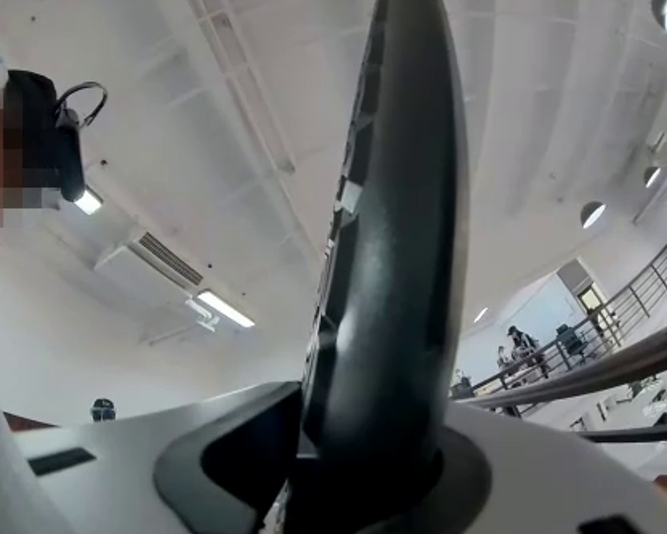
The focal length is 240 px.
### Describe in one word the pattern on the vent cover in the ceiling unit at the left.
slatted

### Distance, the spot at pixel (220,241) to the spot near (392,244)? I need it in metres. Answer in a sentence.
The vector from the spot at pixel (220,241) to the spot near (392,244) has a length of 3.2 meters.

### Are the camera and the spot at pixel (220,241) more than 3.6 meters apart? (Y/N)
N

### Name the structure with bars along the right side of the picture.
a metal railing

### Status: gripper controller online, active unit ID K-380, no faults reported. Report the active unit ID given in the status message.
K-380

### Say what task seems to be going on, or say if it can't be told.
unclear from this view

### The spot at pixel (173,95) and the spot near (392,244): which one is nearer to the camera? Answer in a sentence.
In this photo, of the spot at pixel (173,95) and the spot near (392,244), the one closer to the camera is the spot near (392,244).

